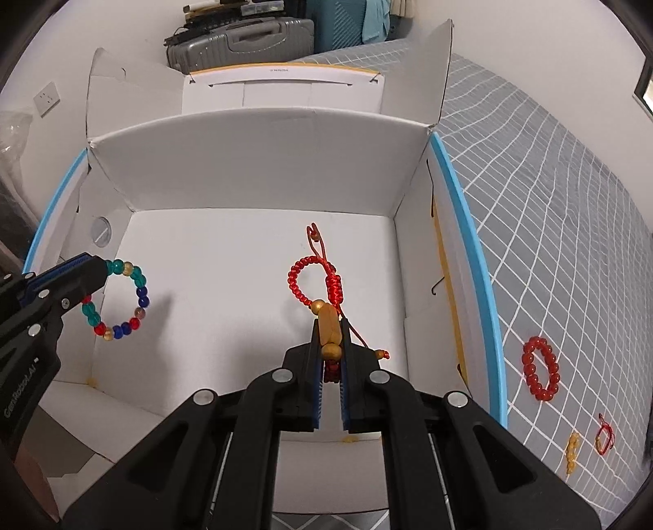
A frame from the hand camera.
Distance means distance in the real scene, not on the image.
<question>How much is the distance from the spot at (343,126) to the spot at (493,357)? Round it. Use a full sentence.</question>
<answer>The spot at (343,126) and the spot at (493,357) are 18 centimeters apart.</answer>
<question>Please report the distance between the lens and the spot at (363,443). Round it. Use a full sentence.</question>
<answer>From the lens, the spot at (363,443) is about 17 centimeters away.</answer>
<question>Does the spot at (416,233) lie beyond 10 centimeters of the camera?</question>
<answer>yes</answer>
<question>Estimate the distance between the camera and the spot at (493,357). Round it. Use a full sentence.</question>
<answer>Looking through the camera, the spot at (493,357) is about 9 centimeters away.</answer>
